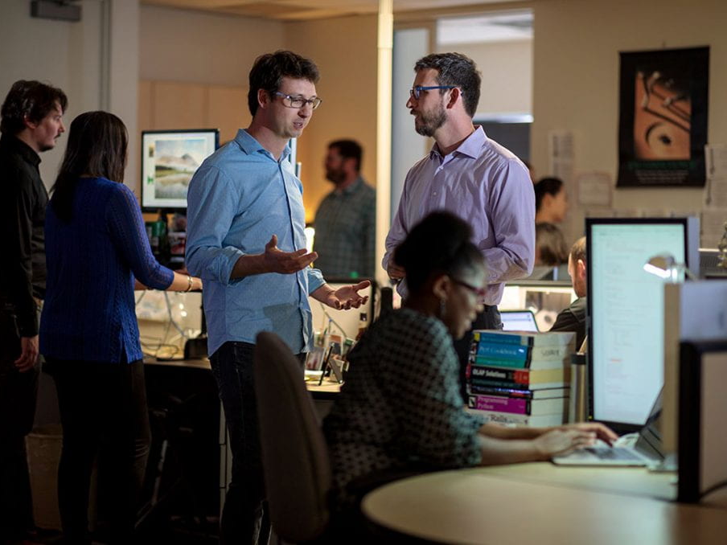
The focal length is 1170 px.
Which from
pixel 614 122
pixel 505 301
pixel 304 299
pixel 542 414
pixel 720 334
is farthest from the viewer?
pixel 614 122

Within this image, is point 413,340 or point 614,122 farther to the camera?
point 614,122

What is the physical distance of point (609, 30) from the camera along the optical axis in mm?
7837

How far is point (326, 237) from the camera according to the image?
8115 mm

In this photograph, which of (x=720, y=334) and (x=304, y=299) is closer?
(x=720, y=334)

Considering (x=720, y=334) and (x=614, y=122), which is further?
(x=614, y=122)

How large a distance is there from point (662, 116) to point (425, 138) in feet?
5.89

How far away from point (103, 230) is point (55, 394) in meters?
1.86

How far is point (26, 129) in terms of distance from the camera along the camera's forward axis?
14.2 feet

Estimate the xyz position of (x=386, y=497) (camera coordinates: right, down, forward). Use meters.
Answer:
(0.04, 0.41, 2.14)

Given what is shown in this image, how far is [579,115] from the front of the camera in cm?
799

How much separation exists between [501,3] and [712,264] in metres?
4.97

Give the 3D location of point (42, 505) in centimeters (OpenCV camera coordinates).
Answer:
(-129, 94, 468)

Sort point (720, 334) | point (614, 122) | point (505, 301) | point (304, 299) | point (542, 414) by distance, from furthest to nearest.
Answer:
1. point (614, 122)
2. point (505, 301)
3. point (304, 299)
4. point (542, 414)
5. point (720, 334)

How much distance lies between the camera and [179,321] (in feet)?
16.5

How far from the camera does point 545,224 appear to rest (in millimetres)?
6637

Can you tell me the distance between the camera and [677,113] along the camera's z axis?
752 centimetres

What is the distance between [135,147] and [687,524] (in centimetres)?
644

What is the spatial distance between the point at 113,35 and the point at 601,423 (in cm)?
497

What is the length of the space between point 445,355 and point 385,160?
2.75 metres

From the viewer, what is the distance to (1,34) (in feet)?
21.3

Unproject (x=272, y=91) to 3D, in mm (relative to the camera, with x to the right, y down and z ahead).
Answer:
(-262, -520, 3344)

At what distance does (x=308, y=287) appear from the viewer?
3538mm
